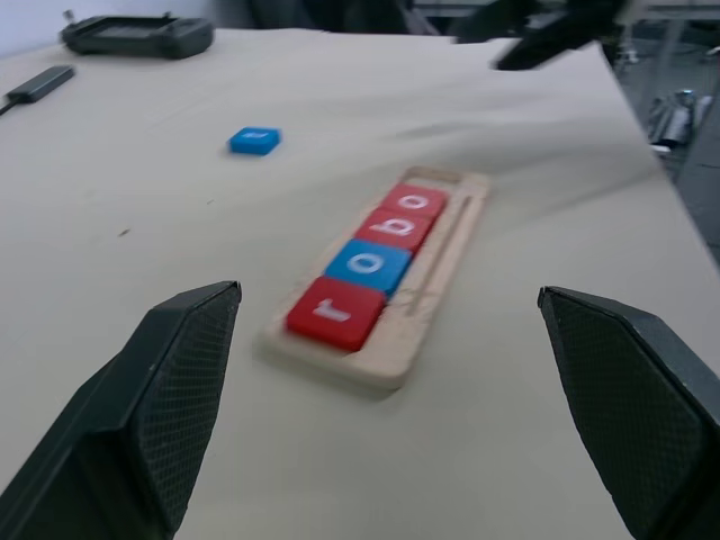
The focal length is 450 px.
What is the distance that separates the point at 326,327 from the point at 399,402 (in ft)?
0.131

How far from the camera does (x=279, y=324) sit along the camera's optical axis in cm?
18.6

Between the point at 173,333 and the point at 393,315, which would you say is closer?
the point at 173,333

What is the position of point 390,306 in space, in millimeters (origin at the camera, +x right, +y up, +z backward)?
(13, -14, -190)

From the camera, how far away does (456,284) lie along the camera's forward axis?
0.724 feet

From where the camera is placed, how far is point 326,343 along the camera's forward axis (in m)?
0.174

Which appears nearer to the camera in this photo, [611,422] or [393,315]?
[611,422]

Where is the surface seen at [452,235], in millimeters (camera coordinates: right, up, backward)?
(49, 20, -235)

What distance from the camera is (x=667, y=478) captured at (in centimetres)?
6.2

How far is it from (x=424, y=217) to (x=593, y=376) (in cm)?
16.7

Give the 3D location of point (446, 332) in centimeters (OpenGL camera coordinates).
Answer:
(3.7, -2.6, -19.3)

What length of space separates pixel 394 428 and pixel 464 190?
16.7cm

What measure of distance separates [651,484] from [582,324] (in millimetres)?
28

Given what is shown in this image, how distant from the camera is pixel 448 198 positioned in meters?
0.265

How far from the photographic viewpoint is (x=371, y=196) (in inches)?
11.19

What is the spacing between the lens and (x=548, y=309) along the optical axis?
0.330 ft

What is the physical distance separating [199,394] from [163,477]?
0.015m

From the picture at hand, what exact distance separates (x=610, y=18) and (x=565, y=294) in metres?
0.270

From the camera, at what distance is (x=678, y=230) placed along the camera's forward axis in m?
0.244

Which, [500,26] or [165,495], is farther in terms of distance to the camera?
[500,26]

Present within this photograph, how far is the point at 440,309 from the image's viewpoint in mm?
205

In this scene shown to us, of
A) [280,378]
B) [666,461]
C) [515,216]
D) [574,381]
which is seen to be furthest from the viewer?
[515,216]

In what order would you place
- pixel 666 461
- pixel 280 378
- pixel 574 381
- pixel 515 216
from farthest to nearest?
pixel 515 216, pixel 280 378, pixel 574 381, pixel 666 461
